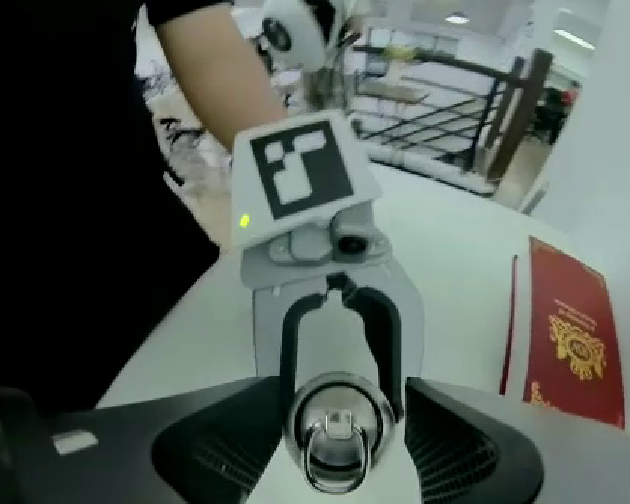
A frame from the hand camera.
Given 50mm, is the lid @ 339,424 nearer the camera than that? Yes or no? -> No
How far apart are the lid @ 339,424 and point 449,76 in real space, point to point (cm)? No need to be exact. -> Roughly 292cm in a straight line.
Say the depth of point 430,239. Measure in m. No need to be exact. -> That's 0.35m.
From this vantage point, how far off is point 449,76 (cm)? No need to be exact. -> 180cm, roughly.
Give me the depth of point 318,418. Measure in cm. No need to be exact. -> Point 318,418 sits about 9cm away.
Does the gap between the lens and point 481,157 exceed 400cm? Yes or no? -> No
